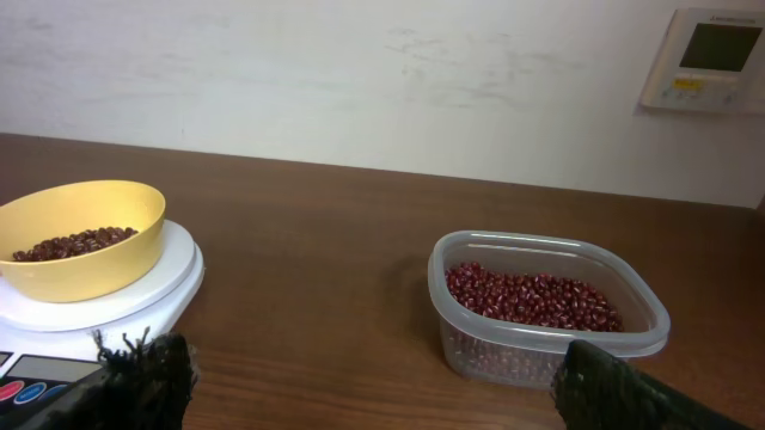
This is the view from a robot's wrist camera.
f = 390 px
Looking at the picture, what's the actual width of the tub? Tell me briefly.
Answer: Just about 0.153 metres.
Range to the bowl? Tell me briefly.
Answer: Close to 0.259 metres.
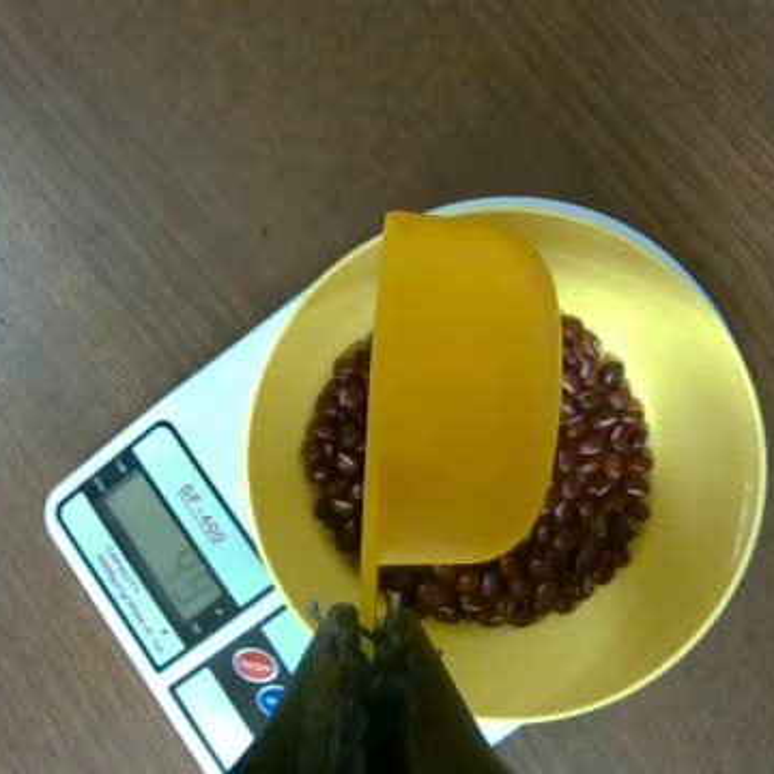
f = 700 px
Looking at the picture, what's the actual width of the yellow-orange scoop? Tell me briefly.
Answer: Just about 0.029 metres.
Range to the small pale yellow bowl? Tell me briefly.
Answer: Close to 0.169 metres.
